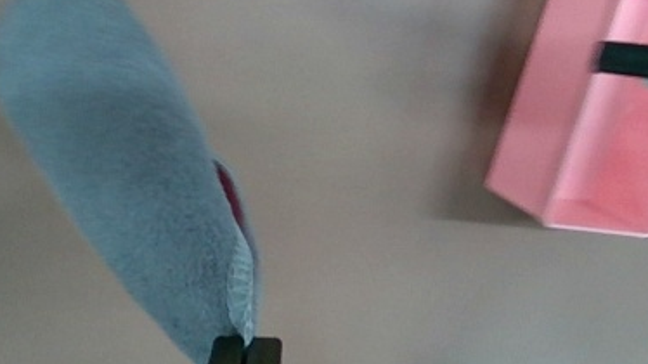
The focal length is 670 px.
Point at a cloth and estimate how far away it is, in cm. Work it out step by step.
Position in the image: (123, 158)
Opposite edges: (66, 209), (200, 123)
Apparent size = sqrt((200 - 66)^2 + (209 - 123)^2) = 159 px
Real size ≈ 5.5 cm
Distance = focal length * real size / apparent size = 670 * 5.5 / 159 = 23.2 cm
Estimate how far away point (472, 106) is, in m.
0.78
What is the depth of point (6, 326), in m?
0.56
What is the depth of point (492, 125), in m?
0.81
